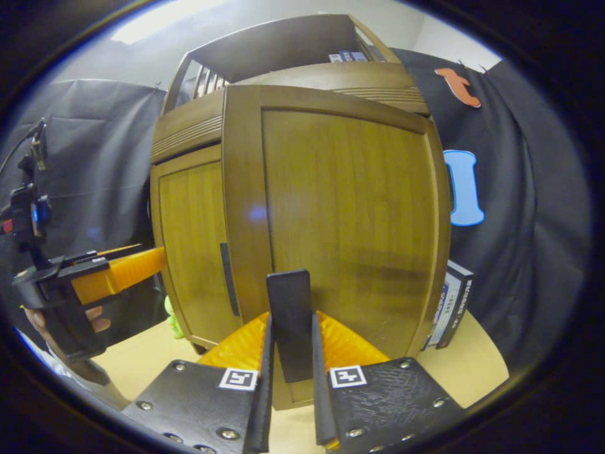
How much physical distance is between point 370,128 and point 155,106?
0.941 m

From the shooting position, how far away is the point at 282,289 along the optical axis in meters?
0.119

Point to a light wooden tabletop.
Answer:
[466,366]

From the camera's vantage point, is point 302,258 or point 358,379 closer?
point 358,379

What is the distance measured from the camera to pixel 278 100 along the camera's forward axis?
129 millimetres

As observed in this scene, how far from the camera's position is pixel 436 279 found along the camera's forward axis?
0.190 metres

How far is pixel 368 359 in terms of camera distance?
0.069 m

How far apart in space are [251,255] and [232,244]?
16 mm

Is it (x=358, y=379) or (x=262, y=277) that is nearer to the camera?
(x=358, y=379)

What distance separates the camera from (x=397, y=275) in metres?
0.175

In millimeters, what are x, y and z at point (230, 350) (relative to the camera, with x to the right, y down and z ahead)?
(-34, 68, 75)

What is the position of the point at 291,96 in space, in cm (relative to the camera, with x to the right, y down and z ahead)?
(-0.7, -12.0, 13.1)

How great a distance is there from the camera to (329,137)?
14.5cm

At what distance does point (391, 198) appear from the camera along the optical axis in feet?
0.537

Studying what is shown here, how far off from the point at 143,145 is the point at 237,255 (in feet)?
2.864

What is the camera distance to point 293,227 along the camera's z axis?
148 mm

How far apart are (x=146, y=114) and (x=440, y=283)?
3.605 feet

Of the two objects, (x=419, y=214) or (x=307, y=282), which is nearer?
(x=307, y=282)
